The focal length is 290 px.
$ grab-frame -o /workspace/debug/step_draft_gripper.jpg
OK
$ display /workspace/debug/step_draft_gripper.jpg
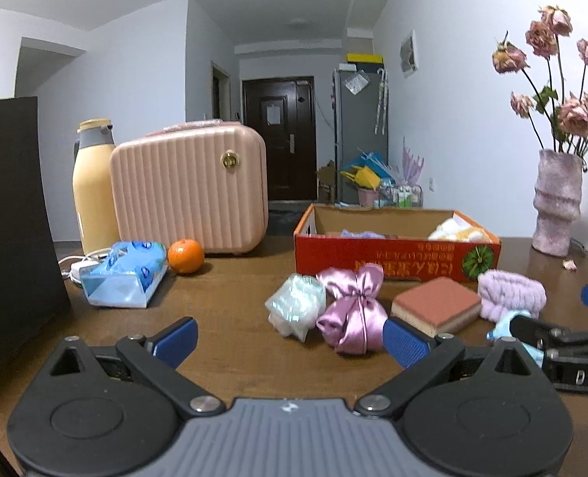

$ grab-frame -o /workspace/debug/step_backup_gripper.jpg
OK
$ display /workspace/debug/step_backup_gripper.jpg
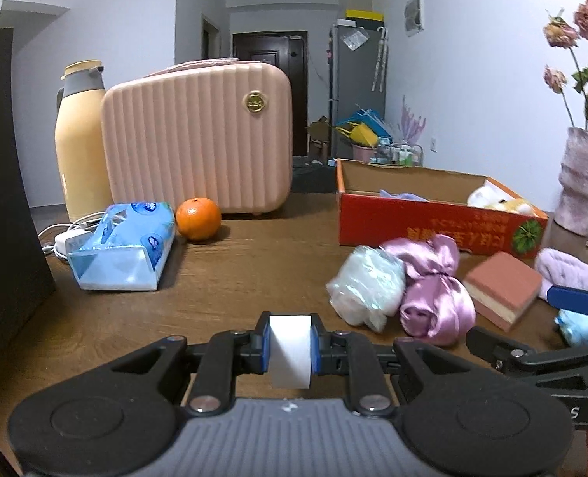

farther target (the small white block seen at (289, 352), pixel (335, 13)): Pixel (335, 13)
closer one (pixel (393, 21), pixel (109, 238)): Pixel (109, 238)
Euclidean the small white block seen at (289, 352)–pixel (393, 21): 305.8 cm
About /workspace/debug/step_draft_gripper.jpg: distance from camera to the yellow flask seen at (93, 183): 50.8 cm
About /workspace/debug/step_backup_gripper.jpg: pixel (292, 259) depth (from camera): 34.7 cm
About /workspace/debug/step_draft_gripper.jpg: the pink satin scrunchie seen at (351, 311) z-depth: 27.9 cm
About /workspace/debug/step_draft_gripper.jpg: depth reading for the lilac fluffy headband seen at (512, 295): 27.2 cm
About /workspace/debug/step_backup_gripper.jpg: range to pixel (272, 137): 39.5 cm
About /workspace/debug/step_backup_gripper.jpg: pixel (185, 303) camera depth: 27.0 cm
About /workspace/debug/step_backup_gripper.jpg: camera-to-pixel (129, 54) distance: 201.1 cm
